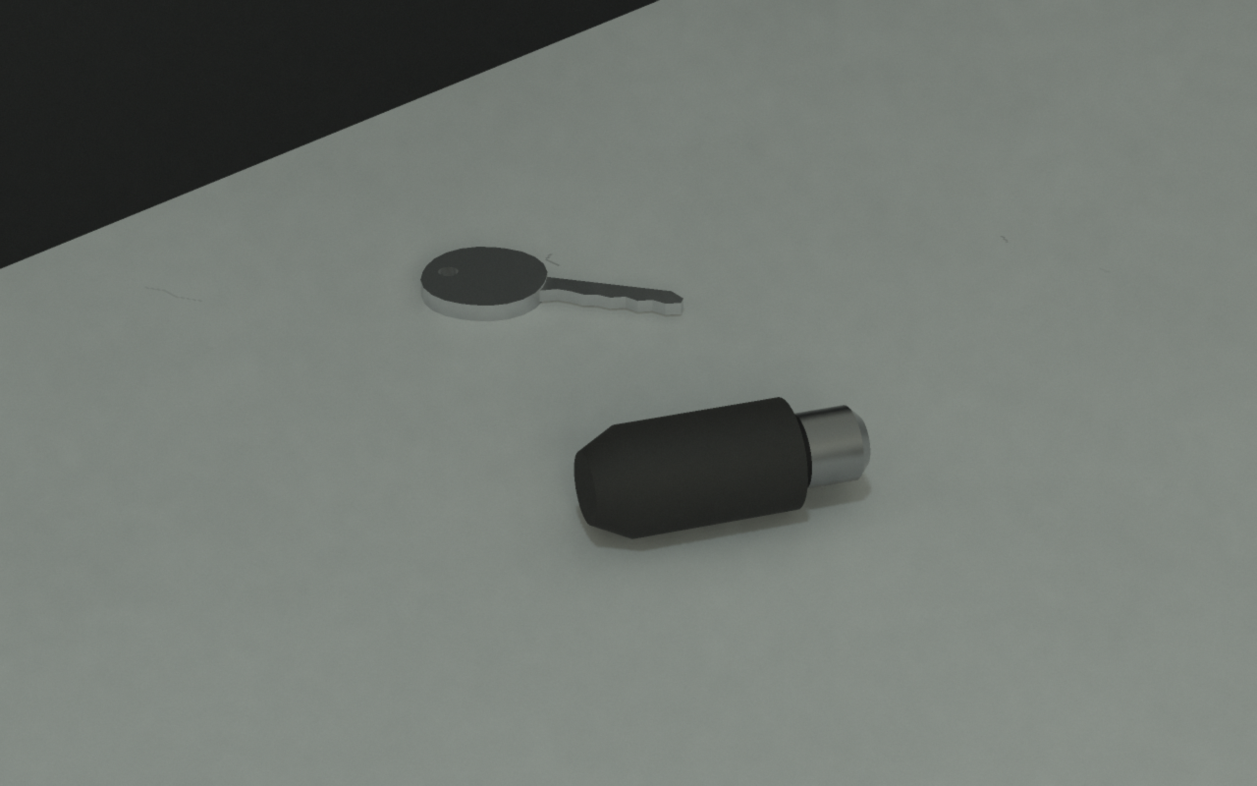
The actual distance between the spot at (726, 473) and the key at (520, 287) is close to 9.8 cm.
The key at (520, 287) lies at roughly 64.7 cm from the camera.
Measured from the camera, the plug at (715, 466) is 56.4 cm away.
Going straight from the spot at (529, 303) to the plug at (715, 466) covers 9.3 cm.
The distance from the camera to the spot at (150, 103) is 98.1 cm.
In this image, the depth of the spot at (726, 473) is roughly 56.4 cm.
